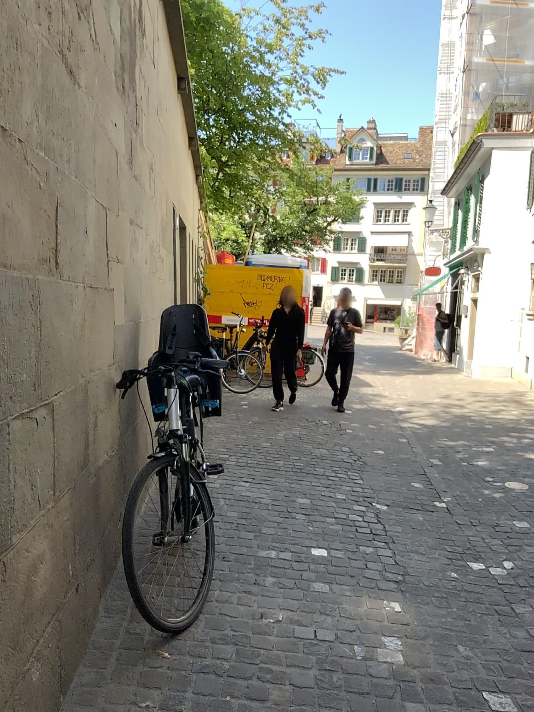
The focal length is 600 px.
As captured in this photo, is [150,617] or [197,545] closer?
[150,617]

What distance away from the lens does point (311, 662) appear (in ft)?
7.40

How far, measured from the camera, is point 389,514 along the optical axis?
408 cm

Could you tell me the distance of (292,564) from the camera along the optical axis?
3135mm

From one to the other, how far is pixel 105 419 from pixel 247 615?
1.04 meters

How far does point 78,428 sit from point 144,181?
94.4 inches

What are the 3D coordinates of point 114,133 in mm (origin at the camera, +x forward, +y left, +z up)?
(2803, 726, 1038)

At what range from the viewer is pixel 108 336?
2.69m

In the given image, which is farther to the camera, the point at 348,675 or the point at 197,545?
the point at 197,545

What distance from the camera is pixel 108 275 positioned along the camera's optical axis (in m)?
2.71

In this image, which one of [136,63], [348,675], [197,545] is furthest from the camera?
[136,63]

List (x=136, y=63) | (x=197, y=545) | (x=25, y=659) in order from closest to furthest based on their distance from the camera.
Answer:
1. (x=25, y=659)
2. (x=197, y=545)
3. (x=136, y=63)

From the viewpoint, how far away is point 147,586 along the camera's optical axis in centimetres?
267

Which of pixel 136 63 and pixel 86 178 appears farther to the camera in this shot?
pixel 136 63

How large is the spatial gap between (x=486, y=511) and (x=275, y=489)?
1.52 m

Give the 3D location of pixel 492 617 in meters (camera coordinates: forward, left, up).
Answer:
(2.78, -1.05, -1.23)

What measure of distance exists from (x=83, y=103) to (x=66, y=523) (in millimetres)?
1483

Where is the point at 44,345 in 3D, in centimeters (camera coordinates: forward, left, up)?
(173, 65, 3)

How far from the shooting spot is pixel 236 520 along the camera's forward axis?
3.72 metres

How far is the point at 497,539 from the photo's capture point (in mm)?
3750

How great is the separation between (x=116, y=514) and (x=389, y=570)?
1463 millimetres

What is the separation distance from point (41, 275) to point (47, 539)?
0.78m

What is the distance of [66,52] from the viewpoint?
194 centimetres
